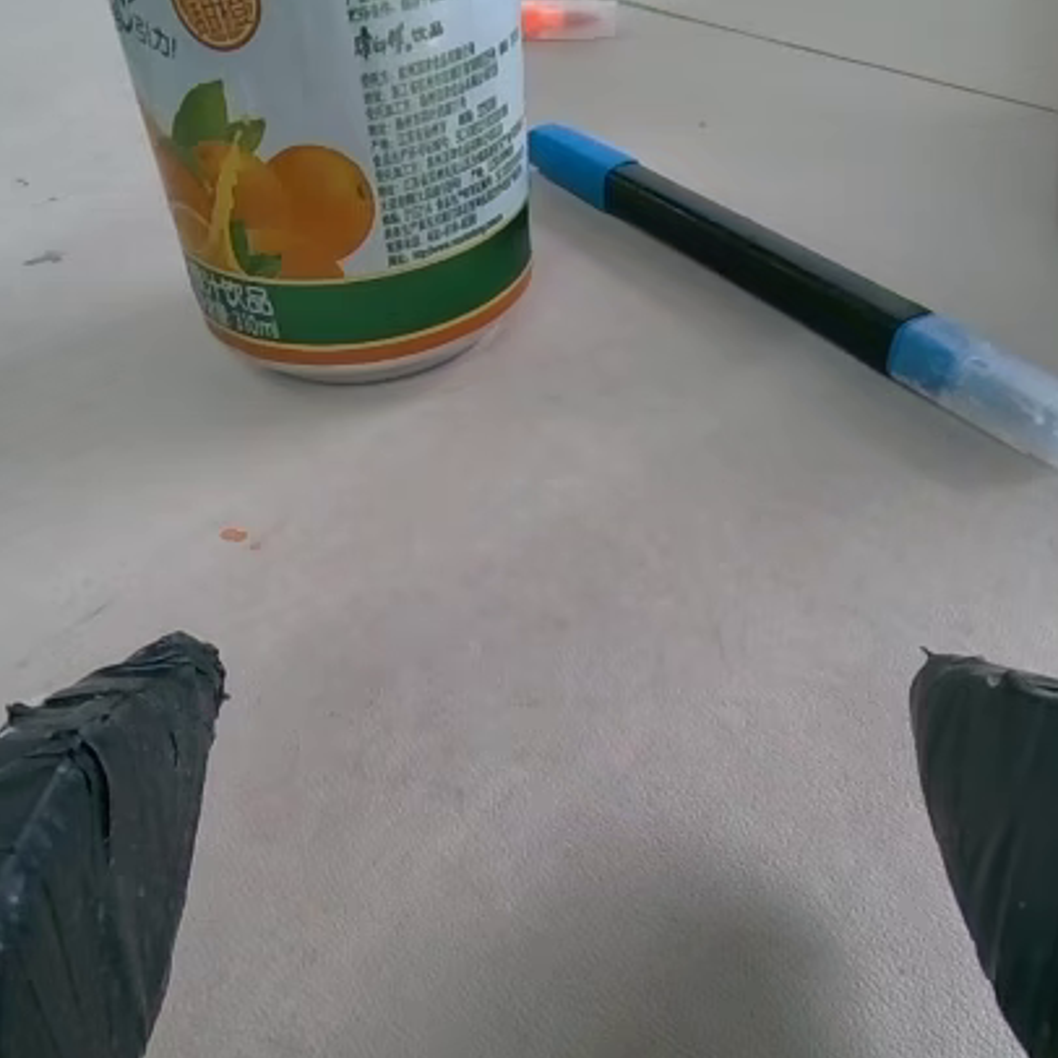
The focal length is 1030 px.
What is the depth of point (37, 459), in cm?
18.3
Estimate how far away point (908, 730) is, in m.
0.126
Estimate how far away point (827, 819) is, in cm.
11.8
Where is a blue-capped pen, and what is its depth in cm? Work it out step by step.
Pixel: (1017, 402)
Edges: (798, 318), (829, 261)
Size in pixels = √((829 - 798)² + (318 - 261)²) = 65 px
Real size ≈ 1.1 cm
Depth = focal length · real size / size in pixels = 1030 · 1.1 / 65 = 17.4 cm
